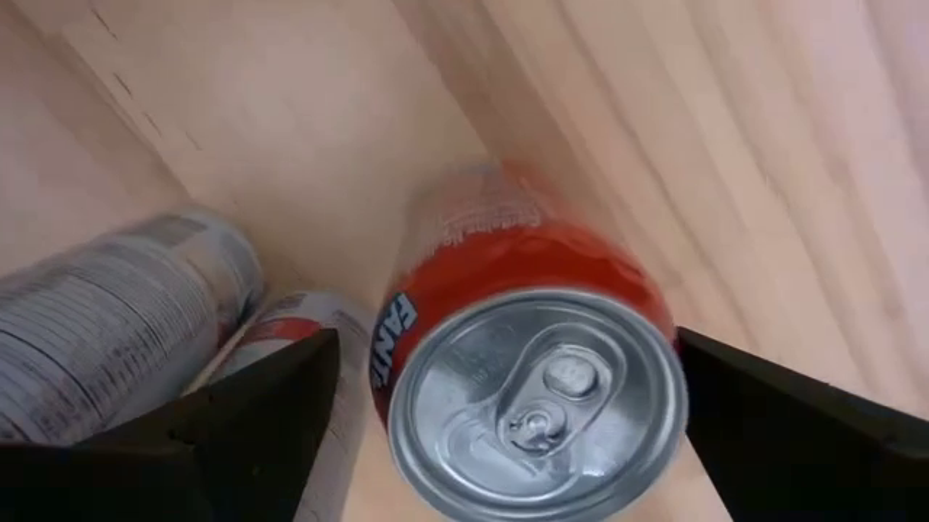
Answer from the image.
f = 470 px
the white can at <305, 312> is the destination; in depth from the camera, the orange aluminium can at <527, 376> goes farther
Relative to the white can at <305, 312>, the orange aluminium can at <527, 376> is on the right in the image.
